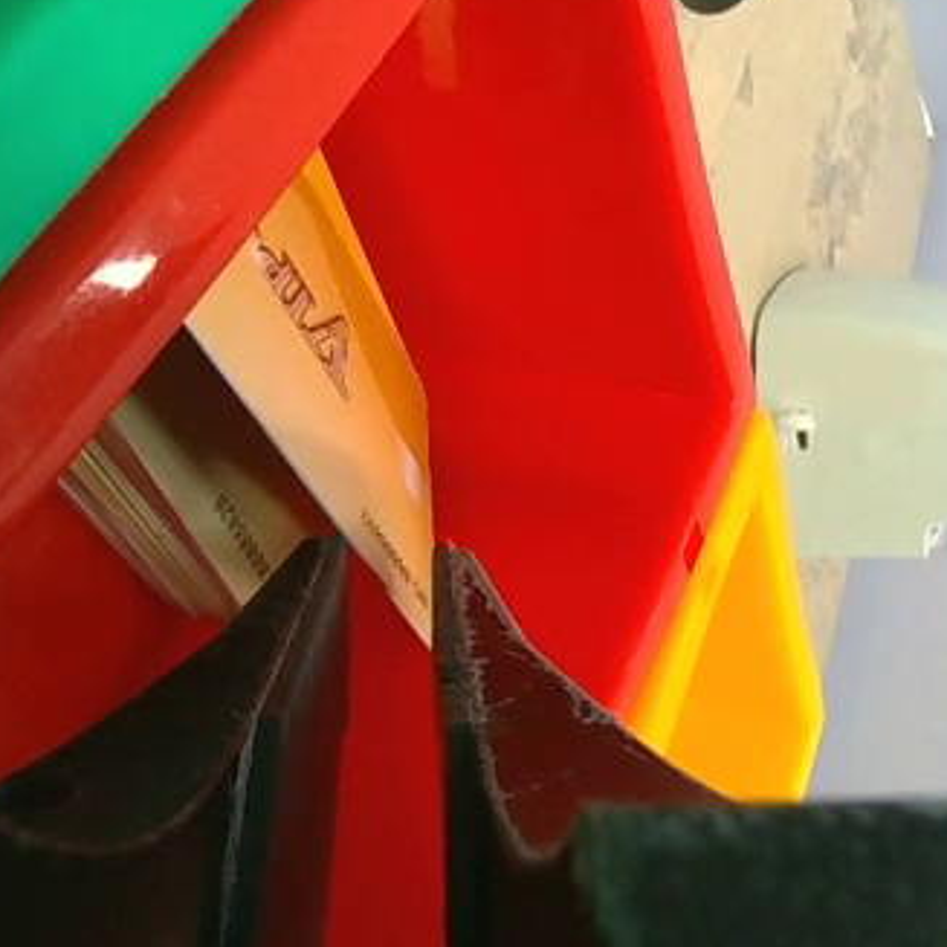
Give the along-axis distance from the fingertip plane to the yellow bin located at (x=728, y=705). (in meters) Approx. 0.040 m.
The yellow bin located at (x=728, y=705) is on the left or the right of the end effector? Hmm, right.
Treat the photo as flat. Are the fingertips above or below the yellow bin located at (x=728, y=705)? The fingertips appear above the yellow bin located at (x=728, y=705) in the photo.
